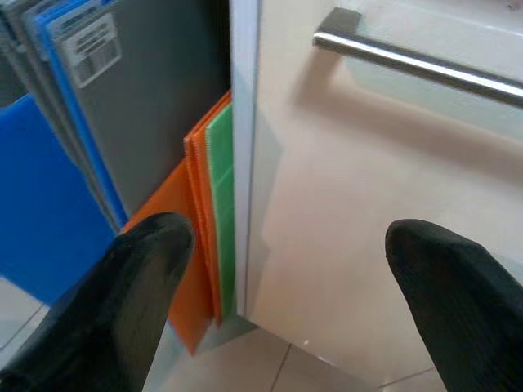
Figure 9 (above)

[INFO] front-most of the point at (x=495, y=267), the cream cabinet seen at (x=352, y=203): point at (x=495, y=267)
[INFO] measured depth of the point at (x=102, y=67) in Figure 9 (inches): 7
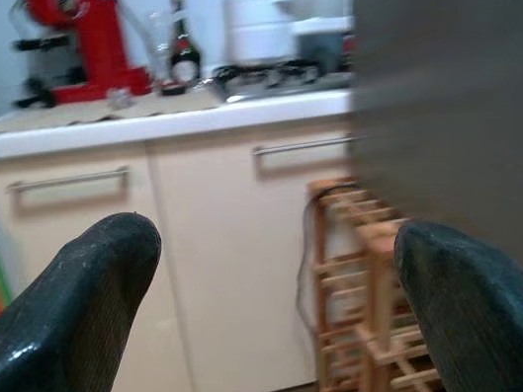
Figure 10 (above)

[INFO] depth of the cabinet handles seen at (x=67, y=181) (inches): 27
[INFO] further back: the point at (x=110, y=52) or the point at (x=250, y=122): point at (x=110, y=52)
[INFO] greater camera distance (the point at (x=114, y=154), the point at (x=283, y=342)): point at (x=283, y=342)
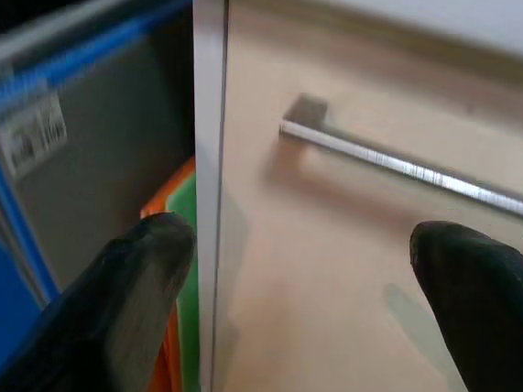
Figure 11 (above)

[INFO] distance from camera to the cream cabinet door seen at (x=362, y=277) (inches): 10
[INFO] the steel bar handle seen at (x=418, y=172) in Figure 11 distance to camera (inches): 7
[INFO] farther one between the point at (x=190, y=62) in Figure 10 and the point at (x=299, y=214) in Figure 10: point at (x=190, y=62) in Figure 10
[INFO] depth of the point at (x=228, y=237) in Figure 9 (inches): 17
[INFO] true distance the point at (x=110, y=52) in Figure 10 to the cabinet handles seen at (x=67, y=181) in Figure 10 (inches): 15
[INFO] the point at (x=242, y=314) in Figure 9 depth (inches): 28
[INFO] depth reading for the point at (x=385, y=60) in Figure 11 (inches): 6
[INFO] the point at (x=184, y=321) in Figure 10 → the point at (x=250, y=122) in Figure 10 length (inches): 17
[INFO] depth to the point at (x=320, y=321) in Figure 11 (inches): 12
